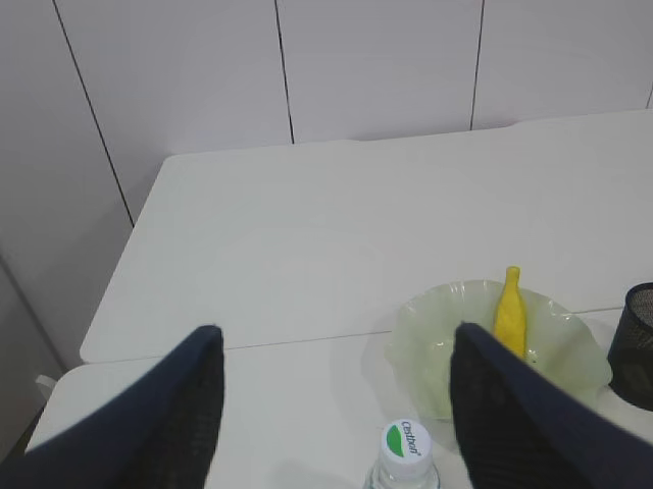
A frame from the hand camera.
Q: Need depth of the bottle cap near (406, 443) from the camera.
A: 0.305 m
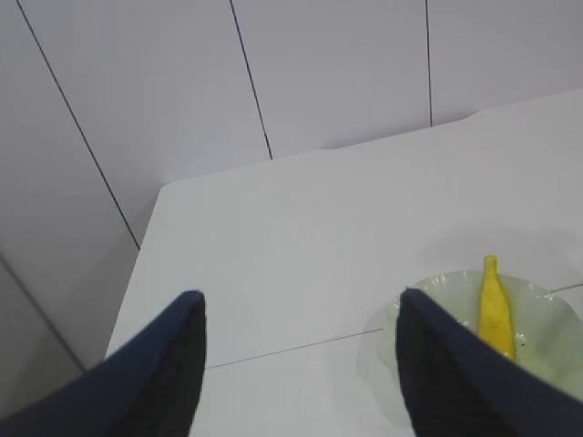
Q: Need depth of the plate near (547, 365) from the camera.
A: 0.493 m
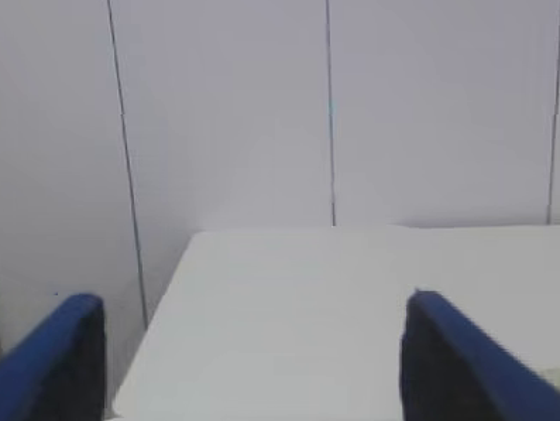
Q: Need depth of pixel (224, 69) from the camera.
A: 1.278 m
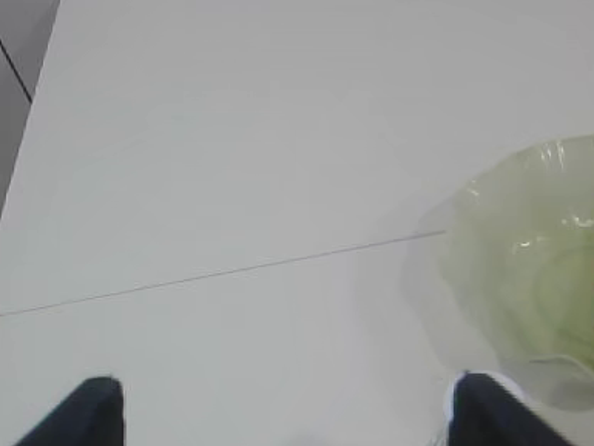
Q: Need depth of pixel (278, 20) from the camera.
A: 0.886 m
